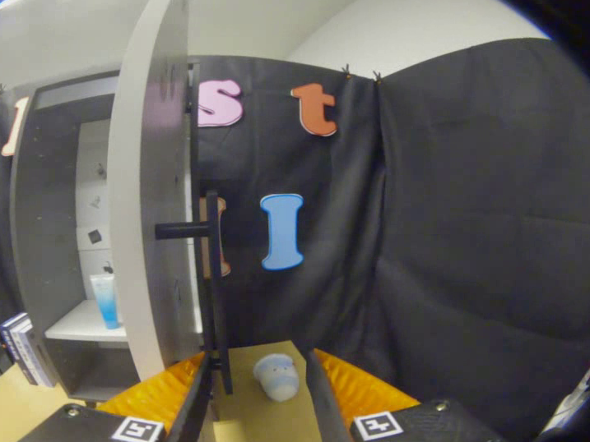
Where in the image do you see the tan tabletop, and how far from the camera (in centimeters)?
(265, 438), 44.8 centimeters

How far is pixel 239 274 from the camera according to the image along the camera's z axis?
3.271 feet

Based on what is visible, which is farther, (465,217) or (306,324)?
(306,324)

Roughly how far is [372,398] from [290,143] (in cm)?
103.2

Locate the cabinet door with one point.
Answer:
[150,215]

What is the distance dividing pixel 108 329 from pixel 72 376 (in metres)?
0.230

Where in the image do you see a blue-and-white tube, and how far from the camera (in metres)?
[106, 299], 0.439 metres

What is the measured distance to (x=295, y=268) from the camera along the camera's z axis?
105.1 centimetres

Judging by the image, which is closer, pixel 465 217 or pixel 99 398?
pixel 99 398

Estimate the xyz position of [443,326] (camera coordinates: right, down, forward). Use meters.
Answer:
(0.514, 0.381, 0.743)

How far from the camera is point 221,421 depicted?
0.500 metres

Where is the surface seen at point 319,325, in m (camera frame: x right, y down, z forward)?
(0.117, 0.513, 1.080)

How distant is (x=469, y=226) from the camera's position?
0.706 meters

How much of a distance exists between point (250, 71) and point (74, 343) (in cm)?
128.2

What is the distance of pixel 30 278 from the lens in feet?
1.110

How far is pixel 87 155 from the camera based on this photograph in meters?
0.618

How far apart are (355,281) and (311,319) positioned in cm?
26.4

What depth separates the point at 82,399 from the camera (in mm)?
352

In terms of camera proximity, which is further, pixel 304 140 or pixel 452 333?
pixel 304 140

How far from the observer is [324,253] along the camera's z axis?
1062 millimetres
